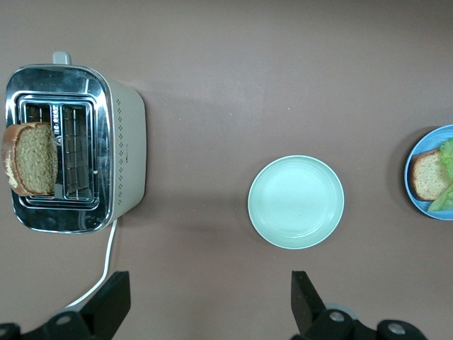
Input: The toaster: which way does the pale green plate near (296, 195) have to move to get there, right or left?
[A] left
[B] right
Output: A
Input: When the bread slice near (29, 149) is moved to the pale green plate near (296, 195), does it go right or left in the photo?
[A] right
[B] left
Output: A
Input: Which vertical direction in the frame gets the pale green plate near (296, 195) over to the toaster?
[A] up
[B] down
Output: A
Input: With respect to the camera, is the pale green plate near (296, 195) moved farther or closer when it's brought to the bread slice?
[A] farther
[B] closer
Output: B
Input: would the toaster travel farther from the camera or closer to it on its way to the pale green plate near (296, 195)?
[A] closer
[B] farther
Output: B
